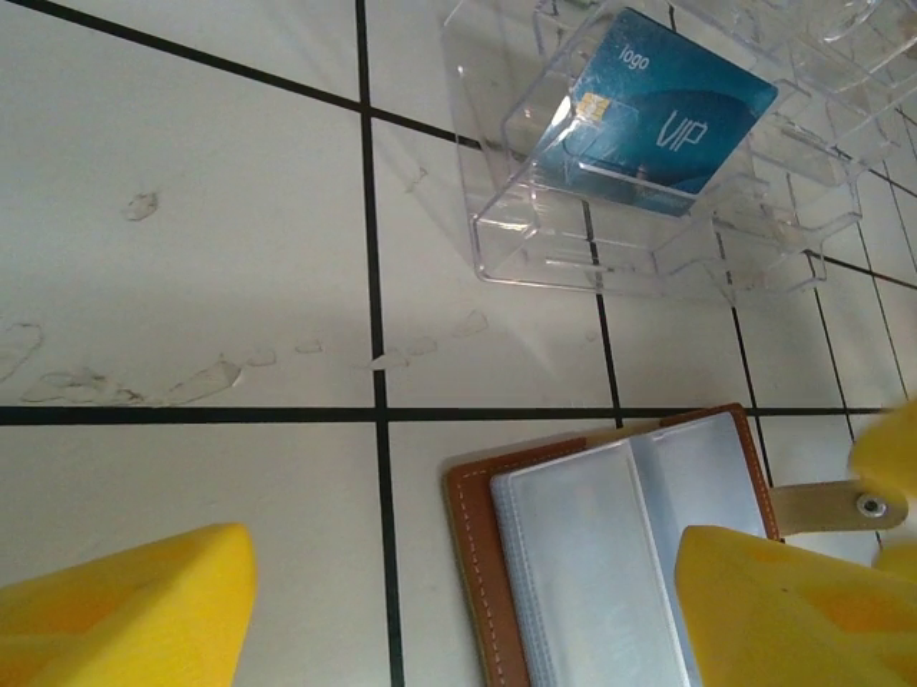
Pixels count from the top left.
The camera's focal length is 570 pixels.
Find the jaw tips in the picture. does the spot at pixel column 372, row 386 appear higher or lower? Higher.
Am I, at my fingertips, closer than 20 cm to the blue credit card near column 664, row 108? Yes.
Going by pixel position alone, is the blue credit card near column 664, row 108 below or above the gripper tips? Above.
